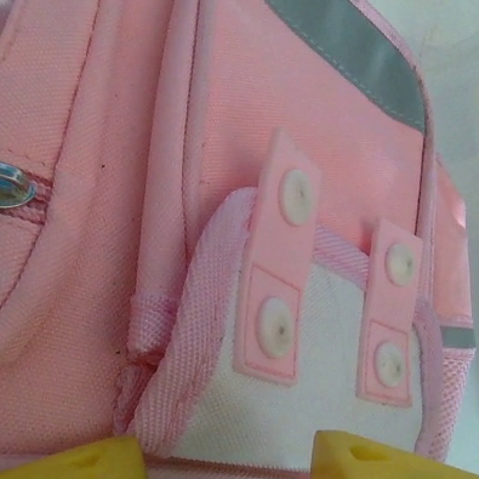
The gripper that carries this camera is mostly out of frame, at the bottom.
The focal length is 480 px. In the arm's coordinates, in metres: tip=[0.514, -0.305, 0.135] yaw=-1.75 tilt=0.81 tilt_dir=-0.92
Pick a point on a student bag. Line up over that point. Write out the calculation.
Student bag: at (66, 304)
Spot straight below the gripper: (218, 455)
Offset right in the image ≈ -0.027 m
Offset up in the image ≈ 0.030 m
Image right, in the arm's axes = (cos(yaw), sin(yaw)) = (cos(-1.75), sin(-1.75)) = (-0.178, -0.984)
Image up, in the arm's axes = (-sin(yaw), cos(yaw)) = (0.984, -0.178)
Move = offset right × image right + offset up × image up = -0.027 × (-0.178, -0.984) + 0.030 × (0.984, -0.178) = (0.034, 0.021) m
New position = tip + move = (0.514, -0.305) + (0.034, 0.021) = (0.548, -0.284) m
Distance to move = √(0.034² + 0.021²) = 0.040 m
Lined up already (within 0.02 m)? 0.040 ≥ 0.02, so no
